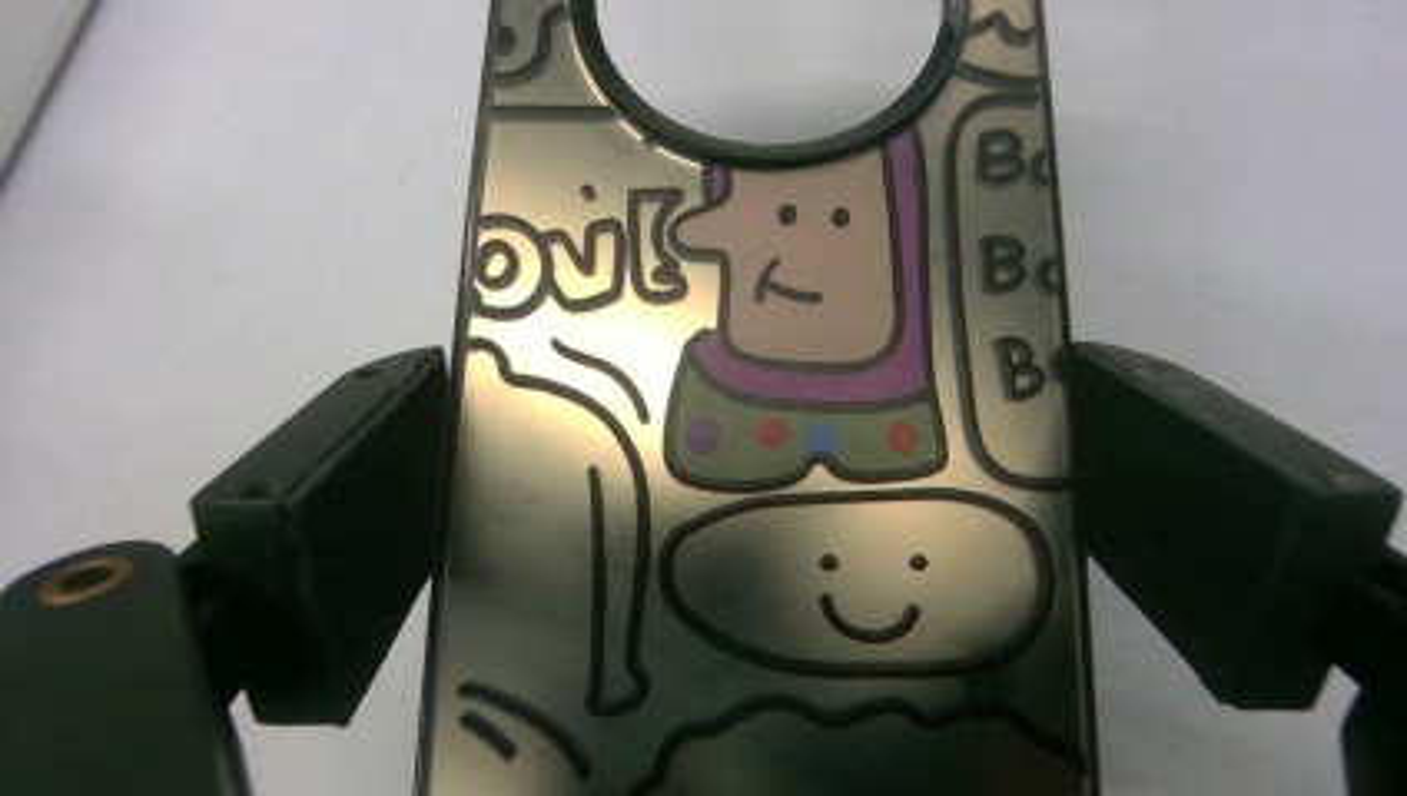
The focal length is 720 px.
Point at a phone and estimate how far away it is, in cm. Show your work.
Pixel: (758, 582)
Opposite edges: (459, 397), (1063, 397)
Size in pixels = 1063 - 459 = 604 px
Physical size ~ 6.8 cm
Distance = focal length * physical size / size in pixels = 720 * 6.8 / 604 = 8.1 cm
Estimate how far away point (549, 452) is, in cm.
8.0
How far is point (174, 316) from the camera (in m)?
0.222
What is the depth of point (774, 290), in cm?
8.2
